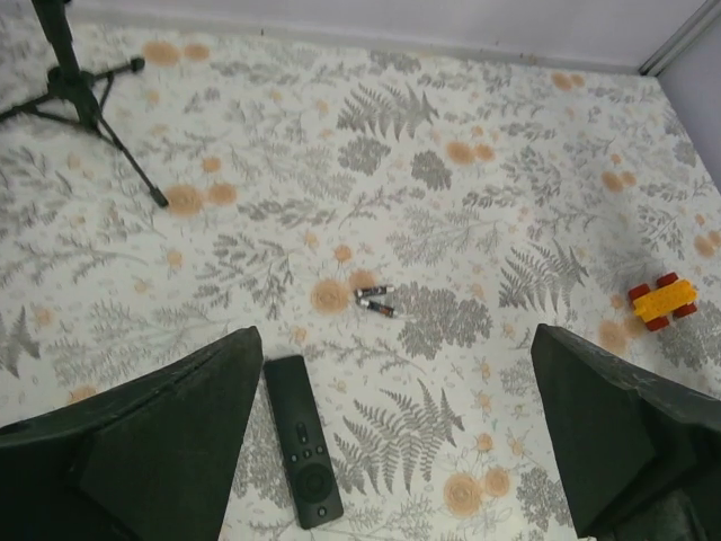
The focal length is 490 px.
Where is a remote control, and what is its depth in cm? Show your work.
Location: (308, 462)
Opposite edges: (281, 447), (323, 436)
Size in the image = sqrt((323 - 281)^2 + (447 - 436)^2) = 43 px
Physical size ≈ 3.7 cm
Distance from the camera = focal length * physical size / size in the image = 490 * 3.7 / 43 = 42.2 cm
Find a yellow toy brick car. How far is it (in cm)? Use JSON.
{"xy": [666, 301], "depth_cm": 63.7}
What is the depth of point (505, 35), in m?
0.778
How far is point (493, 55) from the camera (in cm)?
78.5
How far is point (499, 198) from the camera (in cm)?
65.3
